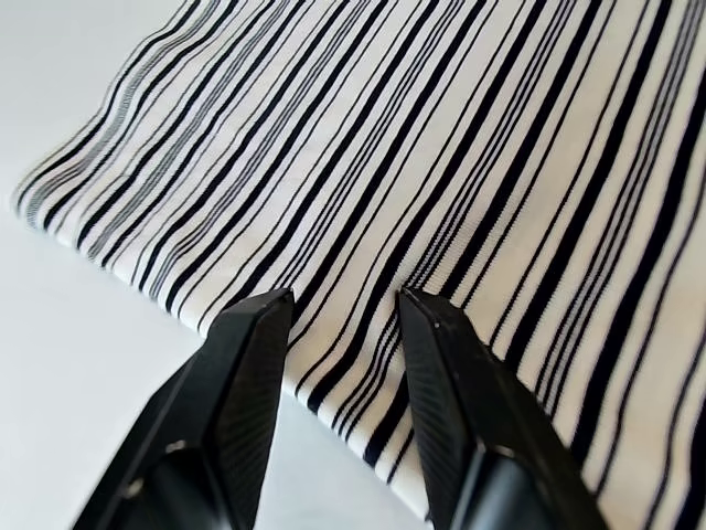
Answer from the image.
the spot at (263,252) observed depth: 112 mm
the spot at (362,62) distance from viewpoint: 127 mm
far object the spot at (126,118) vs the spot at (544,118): The spot at (126,118)
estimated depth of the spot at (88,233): 123 mm
